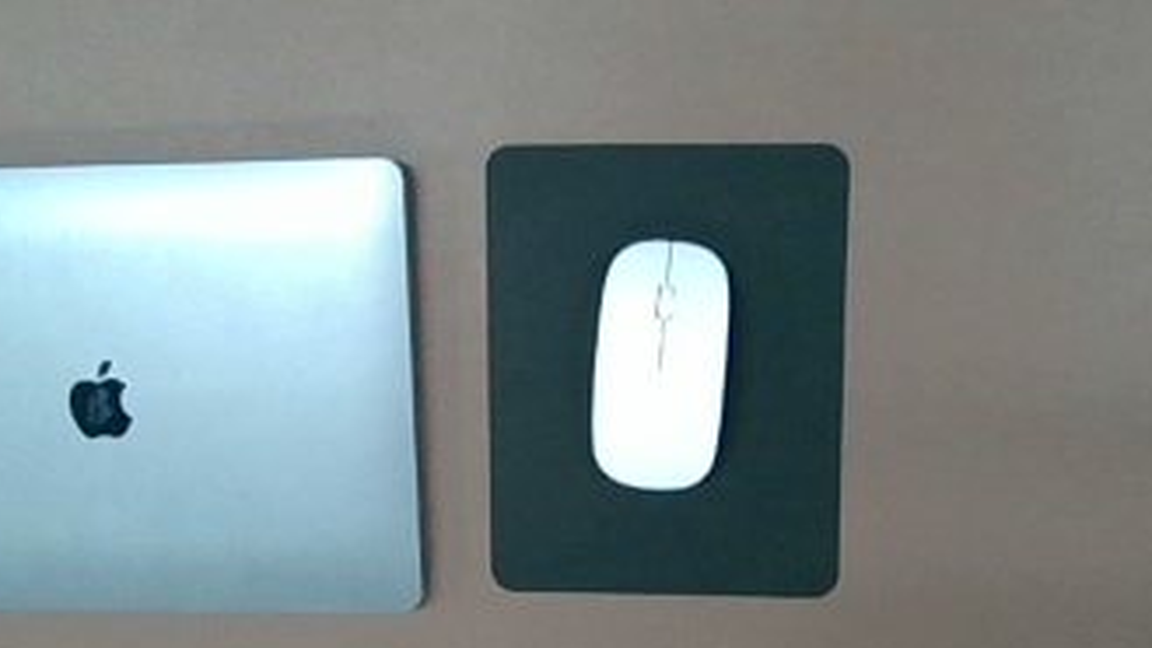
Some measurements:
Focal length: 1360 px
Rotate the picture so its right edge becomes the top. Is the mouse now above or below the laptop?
above
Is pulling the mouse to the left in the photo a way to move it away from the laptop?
no
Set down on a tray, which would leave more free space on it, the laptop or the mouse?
the mouse
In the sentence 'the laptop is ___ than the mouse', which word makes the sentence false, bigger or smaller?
smaller
